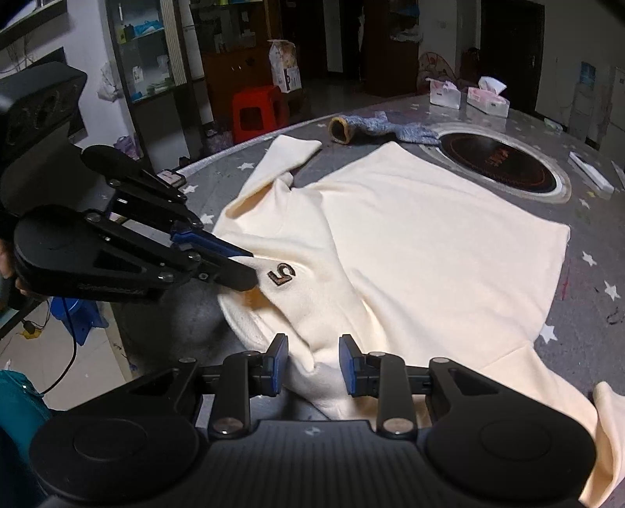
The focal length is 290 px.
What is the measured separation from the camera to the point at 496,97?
0.578 metres

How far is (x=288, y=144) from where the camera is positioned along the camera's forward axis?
1.314 ft

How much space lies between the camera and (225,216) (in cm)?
27.7

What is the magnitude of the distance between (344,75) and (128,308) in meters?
4.911

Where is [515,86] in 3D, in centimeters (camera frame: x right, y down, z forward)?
(302.8, -275.0, 286.8)

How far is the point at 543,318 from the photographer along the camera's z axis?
0.181 meters

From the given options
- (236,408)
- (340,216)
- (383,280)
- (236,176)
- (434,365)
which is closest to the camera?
(236,408)

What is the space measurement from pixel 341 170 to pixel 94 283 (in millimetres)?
310

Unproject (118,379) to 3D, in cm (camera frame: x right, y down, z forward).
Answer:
(-70.0, 39.3, 82.4)

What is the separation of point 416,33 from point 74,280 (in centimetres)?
447.6

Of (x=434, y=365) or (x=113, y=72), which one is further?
(x=113, y=72)

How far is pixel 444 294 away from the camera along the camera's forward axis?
0.682 ft

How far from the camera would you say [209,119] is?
173.0 centimetres

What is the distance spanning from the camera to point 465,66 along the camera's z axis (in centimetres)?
292.5

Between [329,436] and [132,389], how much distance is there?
0.056m

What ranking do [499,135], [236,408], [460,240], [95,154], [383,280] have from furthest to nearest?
[499,135]
[460,240]
[383,280]
[95,154]
[236,408]

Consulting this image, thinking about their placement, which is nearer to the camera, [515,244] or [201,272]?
[201,272]

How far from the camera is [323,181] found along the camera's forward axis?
1.093 ft

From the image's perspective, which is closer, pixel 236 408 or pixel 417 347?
pixel 236 408

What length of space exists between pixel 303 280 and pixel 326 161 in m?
0.260

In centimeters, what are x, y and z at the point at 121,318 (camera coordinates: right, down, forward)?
(-17.2, 4.4, 21.9)

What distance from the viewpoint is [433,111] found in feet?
1.951

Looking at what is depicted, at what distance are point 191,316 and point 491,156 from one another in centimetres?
51.7
